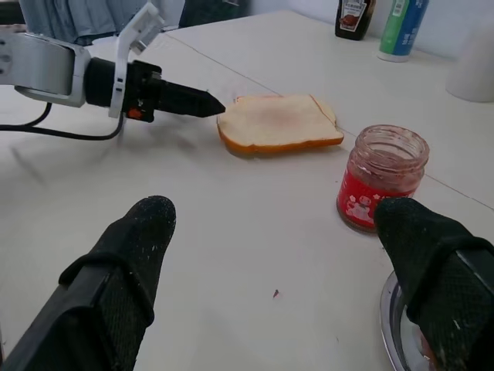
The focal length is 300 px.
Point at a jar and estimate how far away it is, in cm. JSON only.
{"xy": [388, 158], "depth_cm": 22.4}
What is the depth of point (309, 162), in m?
0.347
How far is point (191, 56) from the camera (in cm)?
59.5
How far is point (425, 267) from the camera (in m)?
0.073
